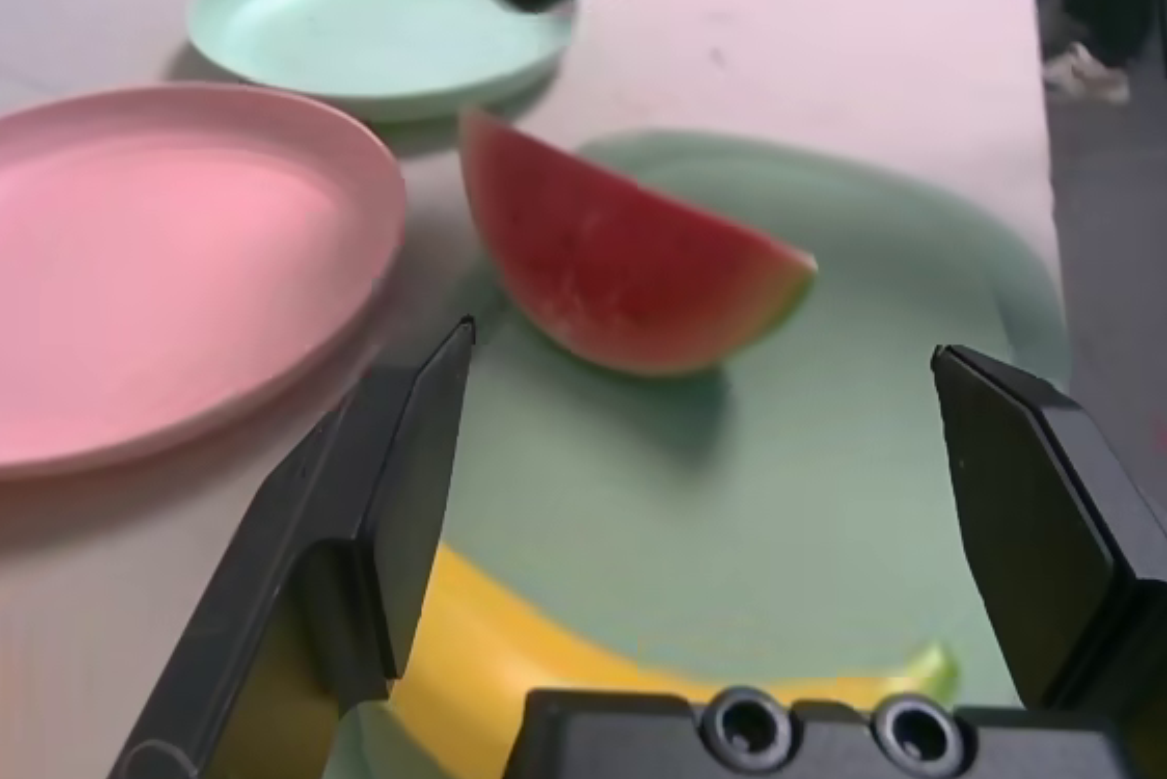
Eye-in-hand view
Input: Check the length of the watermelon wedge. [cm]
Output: 10.1
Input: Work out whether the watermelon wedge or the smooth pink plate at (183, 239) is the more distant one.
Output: smooth pink plate
